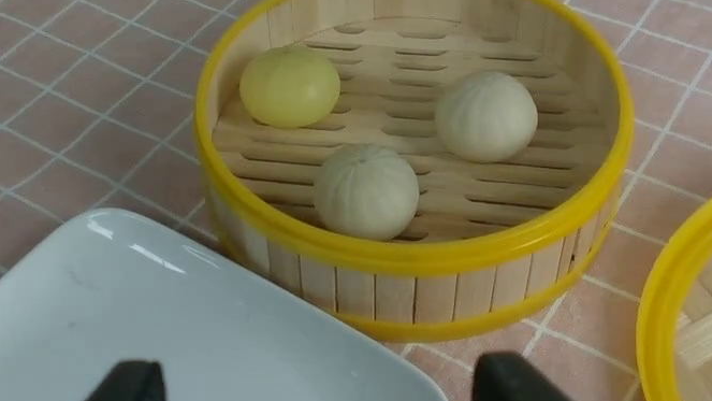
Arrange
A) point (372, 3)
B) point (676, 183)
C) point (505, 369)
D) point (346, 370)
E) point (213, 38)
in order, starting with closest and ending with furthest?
point (505, 369), point (346, 370), point (676, 183), point (372, 3), point (213, 38)

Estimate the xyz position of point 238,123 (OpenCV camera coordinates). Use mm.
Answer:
(-66, -44, 546)

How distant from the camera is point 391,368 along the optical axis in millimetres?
446

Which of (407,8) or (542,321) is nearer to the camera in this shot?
(542,321)

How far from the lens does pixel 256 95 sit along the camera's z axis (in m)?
0.526

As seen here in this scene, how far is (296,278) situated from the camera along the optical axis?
0.472 meters

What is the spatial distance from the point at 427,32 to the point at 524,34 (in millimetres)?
58

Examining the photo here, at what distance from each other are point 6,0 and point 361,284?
1.286 feet

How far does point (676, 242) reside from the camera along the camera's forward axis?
1.603 feet

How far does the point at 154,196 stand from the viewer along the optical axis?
553 mm

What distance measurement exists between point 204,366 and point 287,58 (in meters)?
0.173

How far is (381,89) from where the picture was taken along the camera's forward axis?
22.42 inches

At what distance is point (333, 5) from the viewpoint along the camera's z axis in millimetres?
594

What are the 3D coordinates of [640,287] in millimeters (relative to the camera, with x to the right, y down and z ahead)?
(142, 43, 504)

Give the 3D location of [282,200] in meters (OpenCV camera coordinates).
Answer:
(-0.038, 0.000, 0.511)

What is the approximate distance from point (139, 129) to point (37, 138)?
0.209ft

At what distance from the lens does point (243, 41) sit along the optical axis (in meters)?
0.557

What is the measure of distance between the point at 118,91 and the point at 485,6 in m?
0.236

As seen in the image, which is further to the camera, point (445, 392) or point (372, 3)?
point (372, 3)

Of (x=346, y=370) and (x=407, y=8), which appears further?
(x=407, y=8)

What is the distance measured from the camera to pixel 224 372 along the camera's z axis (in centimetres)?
46.4

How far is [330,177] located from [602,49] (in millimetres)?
167

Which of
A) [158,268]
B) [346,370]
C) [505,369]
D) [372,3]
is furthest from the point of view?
[372,3]
